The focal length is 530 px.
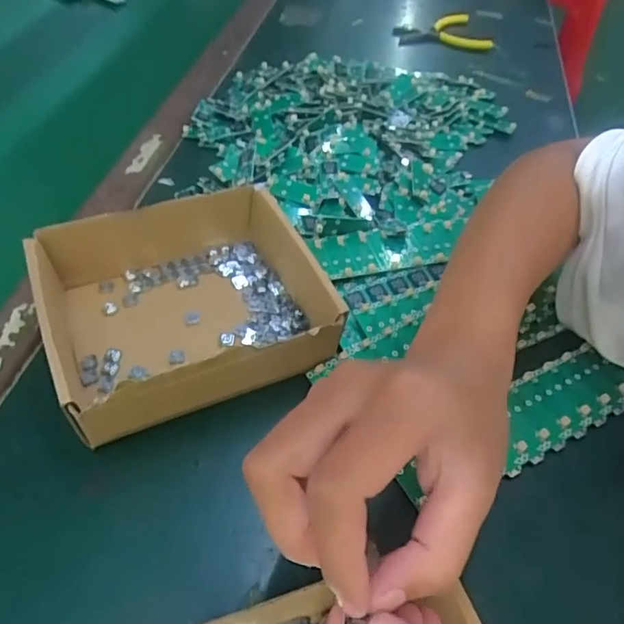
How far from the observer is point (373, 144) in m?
0.504

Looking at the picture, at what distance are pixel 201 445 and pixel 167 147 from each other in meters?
0.312

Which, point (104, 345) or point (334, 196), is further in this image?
point (334, 196)

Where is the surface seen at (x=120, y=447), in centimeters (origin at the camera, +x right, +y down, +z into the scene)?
(-11.2, 7.9, 31.0)

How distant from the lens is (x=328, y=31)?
0.718 m

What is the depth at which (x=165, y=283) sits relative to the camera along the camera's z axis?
39.2 centimetres

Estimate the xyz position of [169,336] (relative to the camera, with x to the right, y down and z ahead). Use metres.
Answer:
(-0.097, 0.017, 0.362)

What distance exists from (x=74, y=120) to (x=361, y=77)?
1.702 feet

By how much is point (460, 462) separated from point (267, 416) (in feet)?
0.543

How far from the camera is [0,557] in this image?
0.272m

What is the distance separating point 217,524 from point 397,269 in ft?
0.727

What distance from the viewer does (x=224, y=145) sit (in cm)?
50.8

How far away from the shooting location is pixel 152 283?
390mm

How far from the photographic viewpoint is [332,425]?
17.8 cm

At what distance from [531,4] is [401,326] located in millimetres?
926

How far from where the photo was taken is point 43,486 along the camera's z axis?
0.967 ft

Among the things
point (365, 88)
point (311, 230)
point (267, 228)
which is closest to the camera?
point (267, 228)

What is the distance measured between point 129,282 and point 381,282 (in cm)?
18.6

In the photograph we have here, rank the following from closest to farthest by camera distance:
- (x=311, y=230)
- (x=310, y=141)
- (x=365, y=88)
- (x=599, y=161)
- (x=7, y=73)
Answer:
(x=599, y=161) → (x=311, y=230) → (x=310, y=141) → (x=365, y=88) → (x=7, y=73)

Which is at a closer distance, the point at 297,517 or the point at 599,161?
the point at 297,517

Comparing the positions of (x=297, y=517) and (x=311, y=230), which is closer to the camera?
(x=297, y=517)

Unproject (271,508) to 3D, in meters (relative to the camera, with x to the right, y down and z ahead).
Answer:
(-0.013, 0.063, 0.171)

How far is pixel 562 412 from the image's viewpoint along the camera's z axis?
13.60 inches
